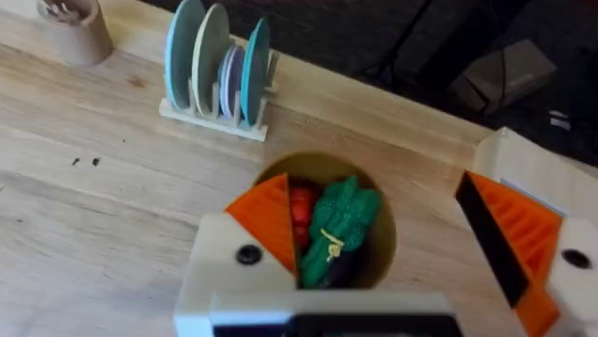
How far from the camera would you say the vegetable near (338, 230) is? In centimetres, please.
30.2 cm.
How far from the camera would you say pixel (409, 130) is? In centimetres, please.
49.5 cm.
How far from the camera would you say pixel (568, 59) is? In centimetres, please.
223.6 cm.
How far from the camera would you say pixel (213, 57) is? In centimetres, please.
36.2 cm.
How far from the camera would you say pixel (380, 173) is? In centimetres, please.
45.2 cm.
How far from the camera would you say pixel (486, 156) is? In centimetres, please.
47.2 cm.
